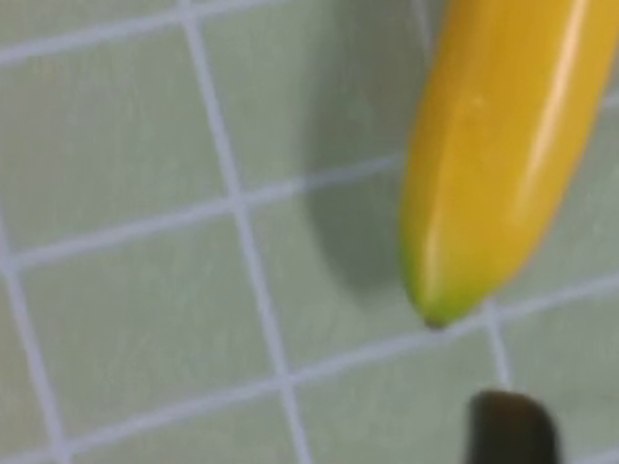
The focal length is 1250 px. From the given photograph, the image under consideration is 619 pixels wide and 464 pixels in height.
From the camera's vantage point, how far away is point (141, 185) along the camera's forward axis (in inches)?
10.49

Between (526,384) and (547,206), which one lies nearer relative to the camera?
(547,206)

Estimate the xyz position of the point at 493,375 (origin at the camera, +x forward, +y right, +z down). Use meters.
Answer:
(0.283, 0.042, 0.033)

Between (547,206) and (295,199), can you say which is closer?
(547,206)

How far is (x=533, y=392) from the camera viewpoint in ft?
0.934

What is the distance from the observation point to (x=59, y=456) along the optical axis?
0.884 feet

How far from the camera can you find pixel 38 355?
26.7cm

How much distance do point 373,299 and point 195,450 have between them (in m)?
0.051

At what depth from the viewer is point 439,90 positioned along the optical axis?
25.1cm

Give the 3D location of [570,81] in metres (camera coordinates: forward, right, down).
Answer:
(0.239, 0.050, -0.029)

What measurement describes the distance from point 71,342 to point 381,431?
0.071 meters

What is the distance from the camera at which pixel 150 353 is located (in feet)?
0.887

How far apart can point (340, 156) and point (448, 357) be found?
0.169 feet

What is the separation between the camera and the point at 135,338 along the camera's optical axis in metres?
0.270

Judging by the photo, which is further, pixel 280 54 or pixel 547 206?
pixel 280 54

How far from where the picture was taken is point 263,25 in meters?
0.267

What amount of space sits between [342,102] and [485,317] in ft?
0.192

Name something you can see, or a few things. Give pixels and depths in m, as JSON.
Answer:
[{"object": "banana", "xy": [541, 32], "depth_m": 0.238}]
